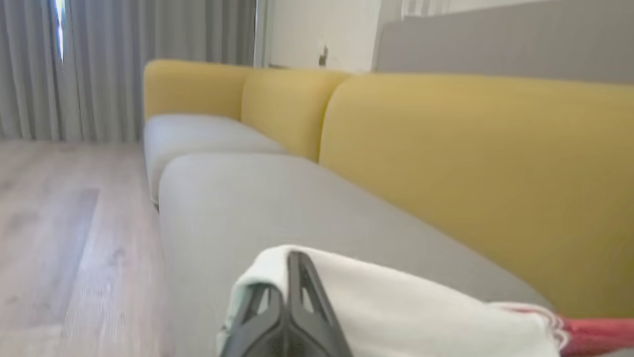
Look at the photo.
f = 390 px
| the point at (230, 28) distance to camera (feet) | 10.9 |
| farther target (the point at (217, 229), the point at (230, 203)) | point at (230, 203) |
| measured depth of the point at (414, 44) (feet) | 5.2 |
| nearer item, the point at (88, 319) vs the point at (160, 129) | point at (88, 319) |
